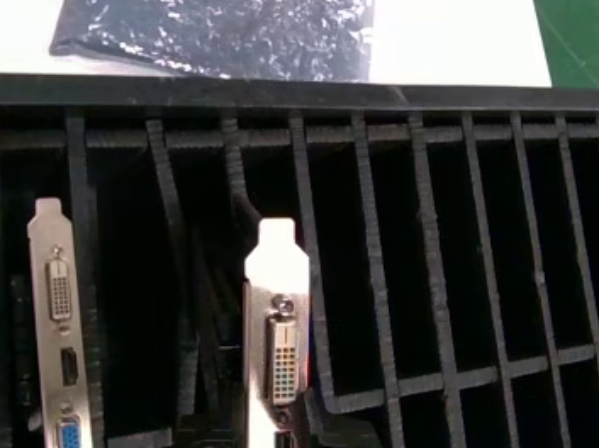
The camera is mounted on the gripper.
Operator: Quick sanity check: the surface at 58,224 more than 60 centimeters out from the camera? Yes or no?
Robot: no
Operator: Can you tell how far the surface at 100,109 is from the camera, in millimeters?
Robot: 289 millimeters
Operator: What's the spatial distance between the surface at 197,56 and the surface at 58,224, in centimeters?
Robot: 22.0 centimeters
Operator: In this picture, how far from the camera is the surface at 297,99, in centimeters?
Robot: 33.1 centimeters
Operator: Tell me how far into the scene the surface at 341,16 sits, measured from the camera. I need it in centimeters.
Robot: 51.0 centimeters
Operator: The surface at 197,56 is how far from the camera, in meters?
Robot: 0.451 meters
